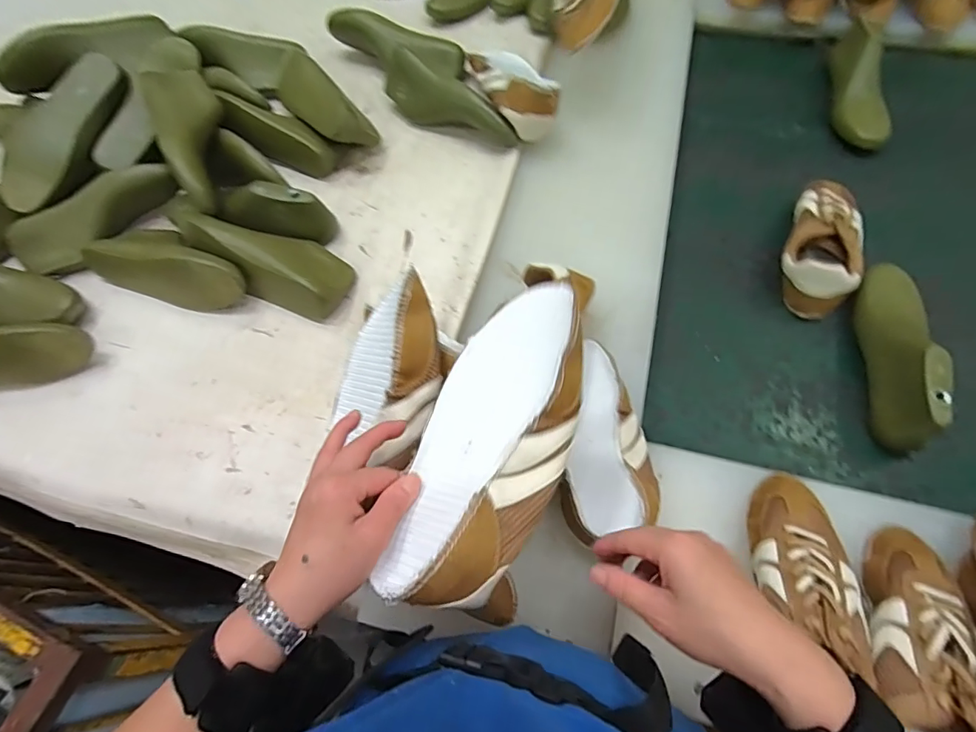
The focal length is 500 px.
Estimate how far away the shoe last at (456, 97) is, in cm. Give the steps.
Edges: (386, 66), (518, 144)
Real size across the line of sight ≈ 23.6 cm
Apparent size = √((518 - 386)² + (144 - 66)²) = 153 px
Distance from the camera = focal length × real size / apparent size = 500 × 23.6 / 153 = 77.1 cm
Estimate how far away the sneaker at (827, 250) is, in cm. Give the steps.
Edges: (821, 179), (820, 319)
Real size across the line of sight ≈ 18.6 cm
Apparent size = √((821 - 820)² + (319 - 179)²) = 140 px
Distance from the camera = focal length × real size / apparent size = 500 × 18.6 / 140 = 66.4 cm
